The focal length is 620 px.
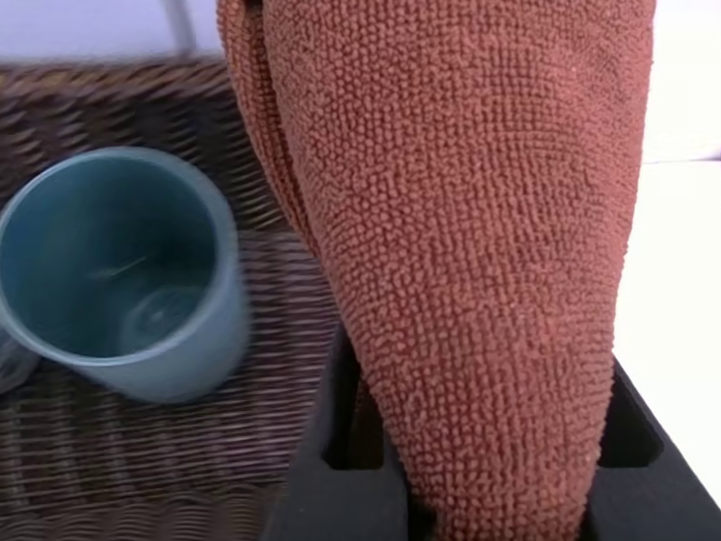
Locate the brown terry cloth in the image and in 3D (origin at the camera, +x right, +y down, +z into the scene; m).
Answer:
[470,240], at (0.012, -0.003, 0.069)

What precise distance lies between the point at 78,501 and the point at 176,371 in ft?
0.338

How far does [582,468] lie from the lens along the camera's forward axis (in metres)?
0.069

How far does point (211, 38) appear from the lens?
24.3 centimetres

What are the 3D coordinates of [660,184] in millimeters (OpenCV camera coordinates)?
(182, -52, 364)

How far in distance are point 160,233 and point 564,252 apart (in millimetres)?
230

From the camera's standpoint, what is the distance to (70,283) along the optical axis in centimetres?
25.6

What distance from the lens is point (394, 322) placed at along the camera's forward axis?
7.2 centimetres

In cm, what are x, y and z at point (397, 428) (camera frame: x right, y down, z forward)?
(0.4, 1.9, 7.4)

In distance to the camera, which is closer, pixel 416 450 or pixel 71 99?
pixel 416 450

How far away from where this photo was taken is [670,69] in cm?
28.6

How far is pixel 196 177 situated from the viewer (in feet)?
0.733

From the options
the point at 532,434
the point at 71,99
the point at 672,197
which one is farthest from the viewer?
the point at 672,197

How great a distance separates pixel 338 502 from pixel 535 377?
1.09 inches

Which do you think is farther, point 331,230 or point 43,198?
point 43,198

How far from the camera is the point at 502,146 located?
70mm

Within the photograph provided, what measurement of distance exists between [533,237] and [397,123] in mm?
20

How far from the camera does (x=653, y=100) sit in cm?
30.8
